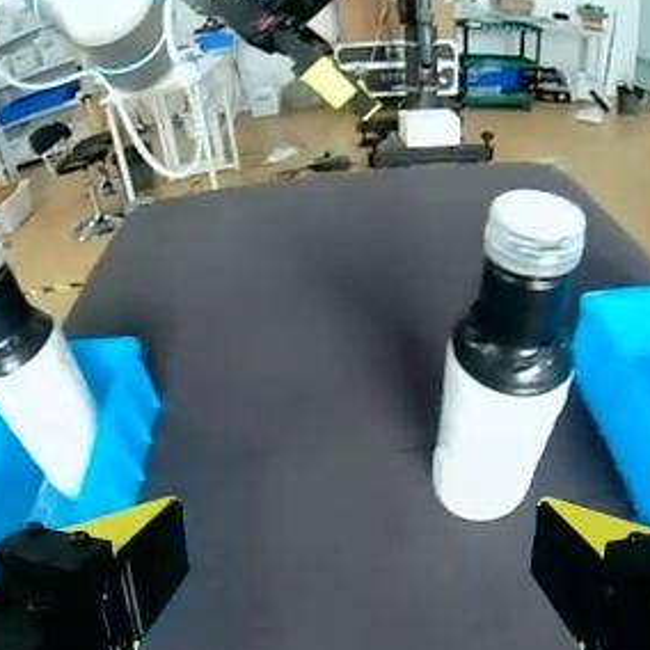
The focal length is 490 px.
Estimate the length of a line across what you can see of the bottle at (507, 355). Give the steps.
Actual size: about 5.7 cm
Opposite edges: (450, 348), (570, 364)
Size in the image = sqrt((570 - 450)^2 + (364 - 348)^2) = 121 px
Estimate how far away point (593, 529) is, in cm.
8.9
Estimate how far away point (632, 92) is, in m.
3.483
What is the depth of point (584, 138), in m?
3.042
